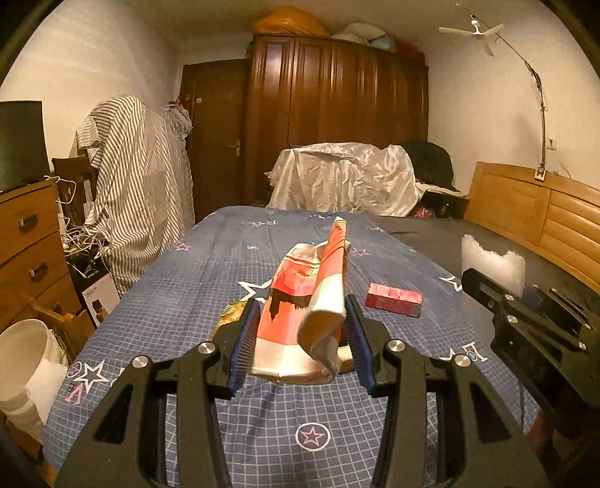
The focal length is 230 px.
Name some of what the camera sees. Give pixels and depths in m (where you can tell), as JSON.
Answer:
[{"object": "dark wardrobe", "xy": [337, 112], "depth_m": 1.857}, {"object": "wooden dresser", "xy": [26, 240]}, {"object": "chair", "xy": [80, 190]}, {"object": "bubble wrap", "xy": [491, 262], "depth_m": 0.131}, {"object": "blue star-print bedspread", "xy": [180, 300], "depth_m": 0.407}, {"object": "white bucket", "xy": [26, 360]}]

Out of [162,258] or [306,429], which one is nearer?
[306,429]

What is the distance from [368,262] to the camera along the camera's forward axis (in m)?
0.685

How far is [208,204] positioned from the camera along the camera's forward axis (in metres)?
2.414

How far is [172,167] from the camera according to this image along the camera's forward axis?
1530 mm

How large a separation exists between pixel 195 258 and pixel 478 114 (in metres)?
2.208

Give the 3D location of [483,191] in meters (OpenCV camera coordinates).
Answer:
(1.365, -0.436, 1.302)

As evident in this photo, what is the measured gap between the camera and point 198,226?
86.7 centimetres

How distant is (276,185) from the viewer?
1526 mm

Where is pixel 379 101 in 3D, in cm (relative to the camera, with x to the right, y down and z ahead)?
(76.5, -145.5, 185.1)

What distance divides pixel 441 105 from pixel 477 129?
59.2 cm

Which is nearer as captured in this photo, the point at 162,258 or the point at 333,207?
the point at 162,258

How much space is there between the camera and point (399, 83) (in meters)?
1.787

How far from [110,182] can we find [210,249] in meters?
0.829

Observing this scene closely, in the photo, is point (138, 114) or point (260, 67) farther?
point (260, 67)

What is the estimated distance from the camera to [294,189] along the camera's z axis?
1518 mm

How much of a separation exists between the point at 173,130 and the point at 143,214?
111.0 centimetres

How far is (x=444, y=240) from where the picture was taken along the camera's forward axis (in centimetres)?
97.7
